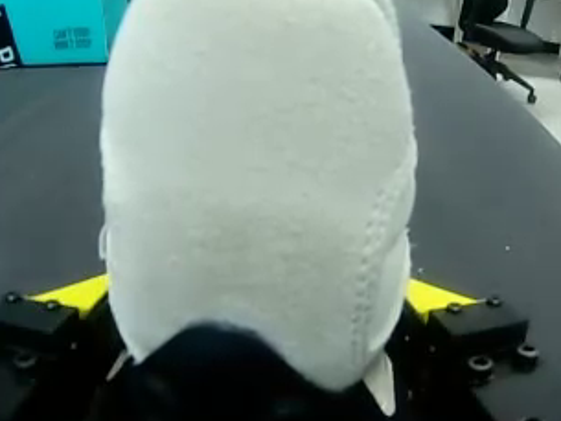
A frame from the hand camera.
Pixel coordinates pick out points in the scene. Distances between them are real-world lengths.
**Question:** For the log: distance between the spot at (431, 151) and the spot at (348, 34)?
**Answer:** It's about 20.7 cm.

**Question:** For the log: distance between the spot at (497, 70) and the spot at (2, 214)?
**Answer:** It's about 261.0 cm.

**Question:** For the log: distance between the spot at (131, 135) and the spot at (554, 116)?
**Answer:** It's about 262.4 cm.

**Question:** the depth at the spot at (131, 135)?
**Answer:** Its depth is about 5.8 cm.

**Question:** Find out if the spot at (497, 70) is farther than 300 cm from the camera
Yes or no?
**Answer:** No.

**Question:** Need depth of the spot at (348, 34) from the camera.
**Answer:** Approximately 5.1 cm.

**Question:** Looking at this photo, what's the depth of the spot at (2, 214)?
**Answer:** It's roughly 17.4 cm from the lens.

